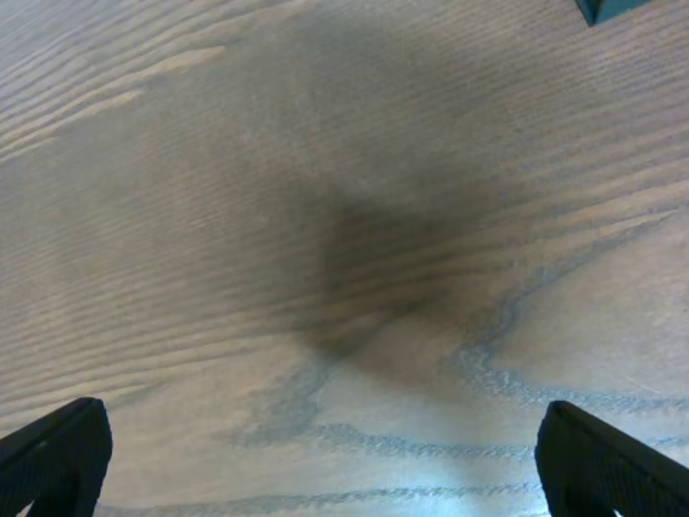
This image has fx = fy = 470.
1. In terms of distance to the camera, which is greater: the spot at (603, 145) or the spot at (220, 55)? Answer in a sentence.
The spot at (220, 55), it's more distant.
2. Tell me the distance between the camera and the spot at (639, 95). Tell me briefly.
Somewhere near 21.1 cm.
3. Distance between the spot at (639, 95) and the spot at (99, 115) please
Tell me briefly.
About 30.3 cm apart.
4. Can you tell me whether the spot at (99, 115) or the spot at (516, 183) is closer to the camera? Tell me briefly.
Going with the spot at (516, 183).
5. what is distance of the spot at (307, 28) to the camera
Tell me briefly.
26.4 cm.
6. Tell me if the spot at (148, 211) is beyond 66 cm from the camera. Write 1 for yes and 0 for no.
0
